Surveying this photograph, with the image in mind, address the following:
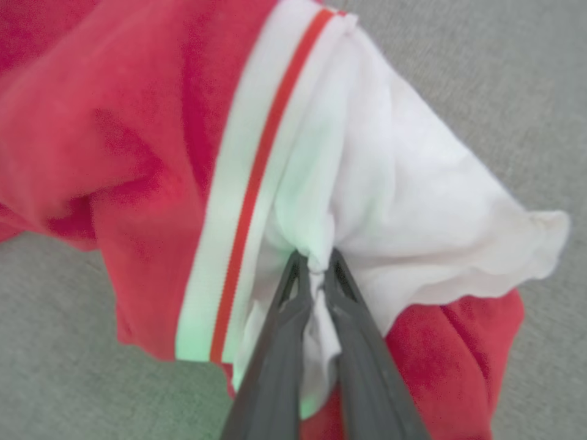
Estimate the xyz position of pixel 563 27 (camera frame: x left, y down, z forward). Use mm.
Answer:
(-167, -120, 162)

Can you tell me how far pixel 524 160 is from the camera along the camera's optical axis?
0.451 feet

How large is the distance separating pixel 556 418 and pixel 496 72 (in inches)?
6.69

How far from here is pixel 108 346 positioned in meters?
0.142

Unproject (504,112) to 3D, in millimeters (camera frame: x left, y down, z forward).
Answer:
(-111, -57, 146)

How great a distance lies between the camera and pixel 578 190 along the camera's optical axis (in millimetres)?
131

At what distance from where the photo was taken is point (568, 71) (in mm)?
152

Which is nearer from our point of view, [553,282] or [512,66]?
[553,282]

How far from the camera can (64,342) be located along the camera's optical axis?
0.138 meters

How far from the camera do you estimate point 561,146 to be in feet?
0.453

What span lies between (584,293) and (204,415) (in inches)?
6.79

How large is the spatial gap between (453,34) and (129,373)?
246 mm

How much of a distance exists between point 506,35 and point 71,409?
303mm

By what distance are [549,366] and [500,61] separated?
6.26 inches

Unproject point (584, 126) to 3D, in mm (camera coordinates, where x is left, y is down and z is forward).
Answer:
(-155, -50, 141)

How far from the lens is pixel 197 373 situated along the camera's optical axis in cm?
13.3

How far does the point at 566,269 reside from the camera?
122 mm

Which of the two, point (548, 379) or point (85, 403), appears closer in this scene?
point (548, 379)

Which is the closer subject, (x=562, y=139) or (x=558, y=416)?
(x=558, y=416)

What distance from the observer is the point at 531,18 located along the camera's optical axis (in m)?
0.165
